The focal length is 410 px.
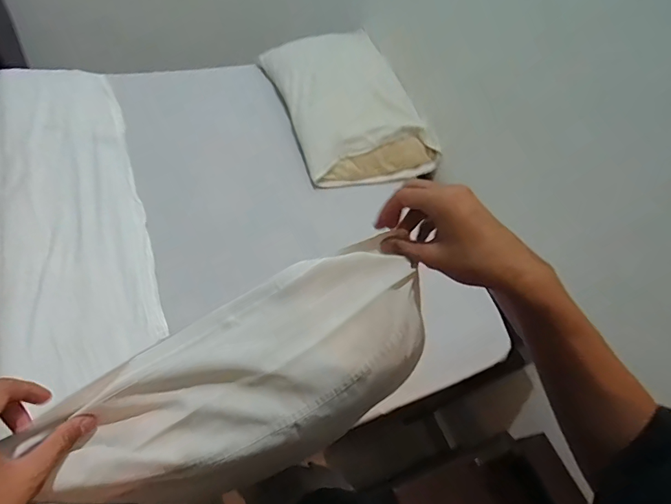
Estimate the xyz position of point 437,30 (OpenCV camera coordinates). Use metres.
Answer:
(0.252, -0.555, 1.057)

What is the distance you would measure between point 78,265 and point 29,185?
0.267 m

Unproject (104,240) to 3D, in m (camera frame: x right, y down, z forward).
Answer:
(-0.527, -0.027, 0.889)

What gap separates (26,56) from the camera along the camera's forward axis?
4.758 ft

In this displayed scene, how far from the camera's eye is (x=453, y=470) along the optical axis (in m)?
1.008

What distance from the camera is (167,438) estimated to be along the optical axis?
1.112 feet

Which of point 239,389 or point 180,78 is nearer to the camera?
point 239,389

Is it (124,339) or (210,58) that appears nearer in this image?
(124,339)

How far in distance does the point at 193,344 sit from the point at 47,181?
82.9 centimetres

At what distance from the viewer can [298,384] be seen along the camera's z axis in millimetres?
381

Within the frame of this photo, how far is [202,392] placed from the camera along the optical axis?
0.361 meters

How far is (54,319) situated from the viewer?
30.32 inches

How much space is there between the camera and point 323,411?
39.1 cm

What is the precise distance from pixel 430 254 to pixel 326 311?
118mm

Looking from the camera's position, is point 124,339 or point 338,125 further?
point 338,125

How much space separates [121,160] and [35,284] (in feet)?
1.249

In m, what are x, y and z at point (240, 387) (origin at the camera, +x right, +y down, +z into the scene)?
(-0.088, 0.124, 0.369)

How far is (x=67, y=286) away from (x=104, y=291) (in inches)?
2.95

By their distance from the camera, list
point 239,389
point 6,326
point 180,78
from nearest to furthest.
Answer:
point 239,389, point 6,326, point 180,78

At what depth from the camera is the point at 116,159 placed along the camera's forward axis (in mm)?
1006

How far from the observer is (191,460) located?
1.096 feet

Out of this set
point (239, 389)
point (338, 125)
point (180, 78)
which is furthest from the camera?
point (180, 78)

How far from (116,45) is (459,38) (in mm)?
1214
